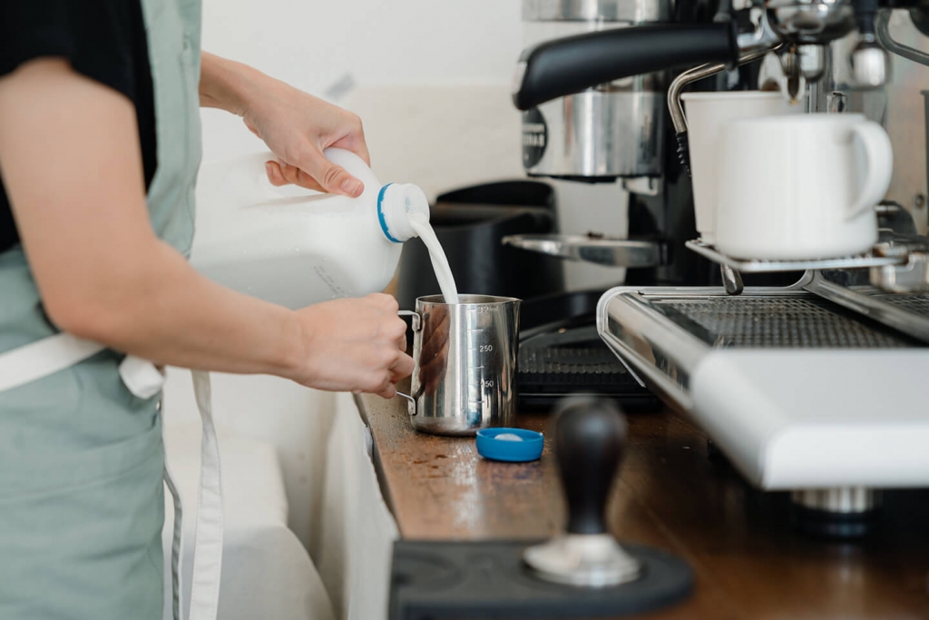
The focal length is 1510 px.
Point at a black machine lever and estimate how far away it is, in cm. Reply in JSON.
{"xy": [617, 57], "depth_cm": 92.3}
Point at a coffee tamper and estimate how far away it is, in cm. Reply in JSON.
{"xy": [586, 498], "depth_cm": 74.5}
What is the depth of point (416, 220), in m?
1.067
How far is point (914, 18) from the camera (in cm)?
91.4
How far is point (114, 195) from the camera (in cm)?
77.2
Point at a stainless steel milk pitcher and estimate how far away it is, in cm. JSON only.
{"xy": [464, 363], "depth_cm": 105.4}
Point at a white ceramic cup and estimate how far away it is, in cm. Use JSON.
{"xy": [802, 186], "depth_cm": 84.5}
